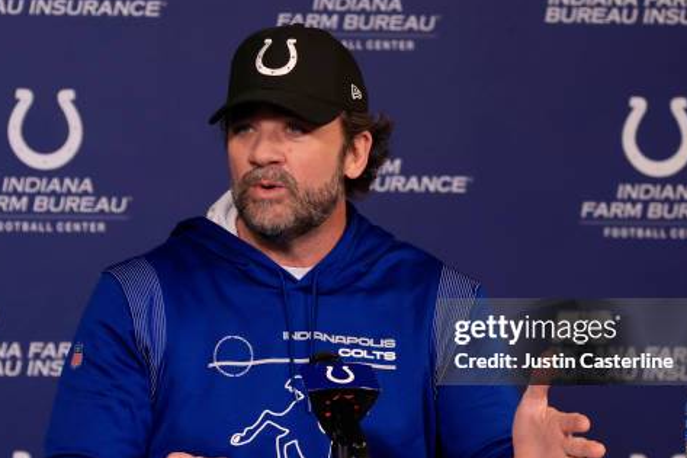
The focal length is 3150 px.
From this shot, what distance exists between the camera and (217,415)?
5679mm

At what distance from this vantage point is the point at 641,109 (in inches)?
340

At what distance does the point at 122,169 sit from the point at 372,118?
2010 millimetres

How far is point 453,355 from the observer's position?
6.13 metres

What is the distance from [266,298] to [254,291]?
3cm

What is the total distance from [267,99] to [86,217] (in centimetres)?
274

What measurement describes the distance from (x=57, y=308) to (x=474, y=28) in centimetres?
137

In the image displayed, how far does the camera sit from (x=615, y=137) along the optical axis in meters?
8.60

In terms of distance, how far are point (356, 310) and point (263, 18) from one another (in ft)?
8.66

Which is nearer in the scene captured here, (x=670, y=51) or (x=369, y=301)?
(x=369, y=301)

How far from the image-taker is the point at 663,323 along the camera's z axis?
7691 mm

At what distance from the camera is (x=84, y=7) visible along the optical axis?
8467mm

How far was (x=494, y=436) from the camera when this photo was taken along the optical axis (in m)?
5.91

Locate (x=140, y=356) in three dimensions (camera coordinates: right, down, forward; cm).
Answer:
(-37, 23, 575)

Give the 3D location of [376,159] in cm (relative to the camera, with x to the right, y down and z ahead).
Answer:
(7, -15, 676)

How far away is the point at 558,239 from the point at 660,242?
0.28m

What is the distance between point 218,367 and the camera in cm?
577

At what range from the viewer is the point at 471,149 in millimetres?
8539

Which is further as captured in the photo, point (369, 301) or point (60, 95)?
point (60, 95)

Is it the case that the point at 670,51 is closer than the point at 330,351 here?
No

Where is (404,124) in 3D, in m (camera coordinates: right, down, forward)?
(0.16, -0.28, 8.52)
